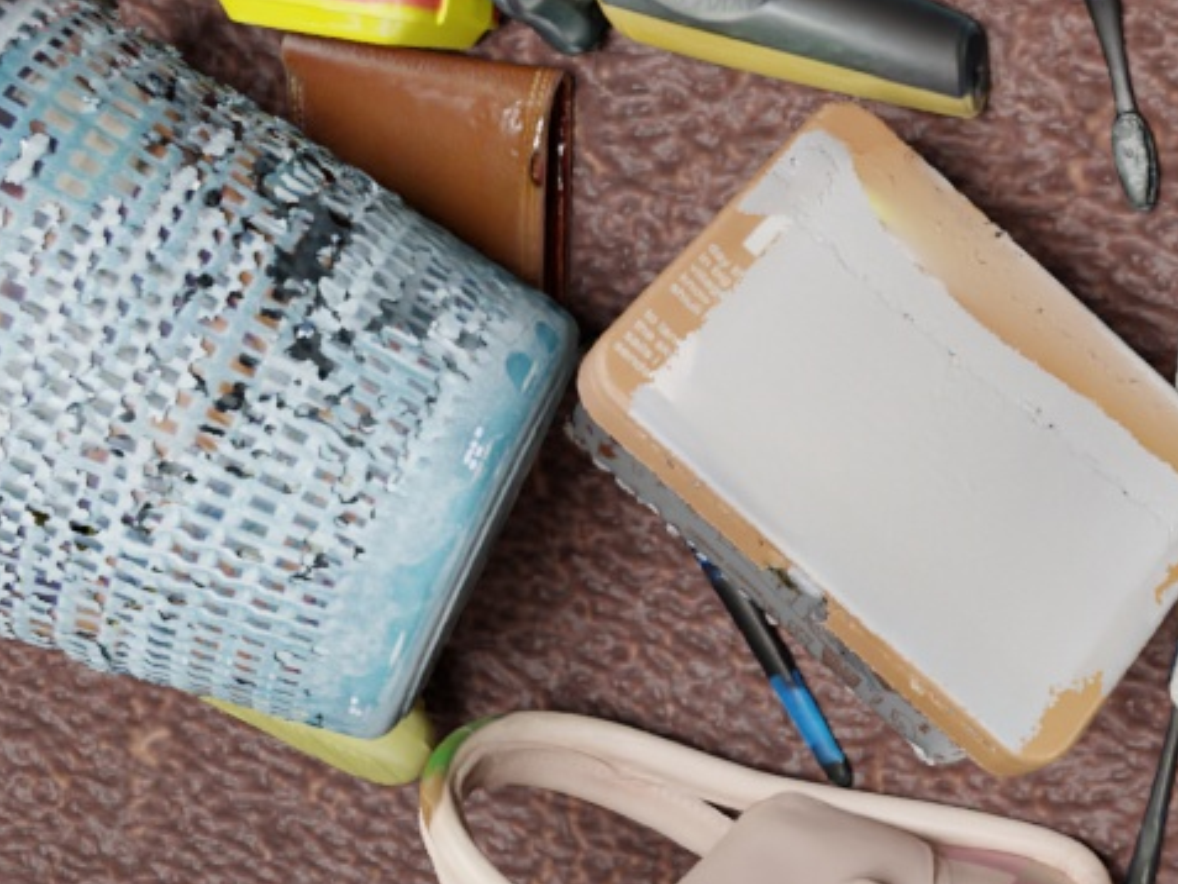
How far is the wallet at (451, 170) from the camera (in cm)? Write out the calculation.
Opposite edges: (290, 115), (572, 115)
Real size across the line of sight ≈ 9.8 cm
Apparent size = 572 - 290 = 282 px
Focal length ≈ 2270 px
Depth = focal length * real size / apparent size = 2270 * 9.8 / 282 = 78.9 cm
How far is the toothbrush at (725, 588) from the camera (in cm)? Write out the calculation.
Opposite edges: (578, 407), (854, 783)
Real size across the line of sight ≈ 16.6 cm
Apparent size = sqrt((854 - 578)^2 + (783 - 407)^2) = 466 px
Depth = focal length * real size / apparent size = 2270 * 16.6 / 466 = 80.9 cm
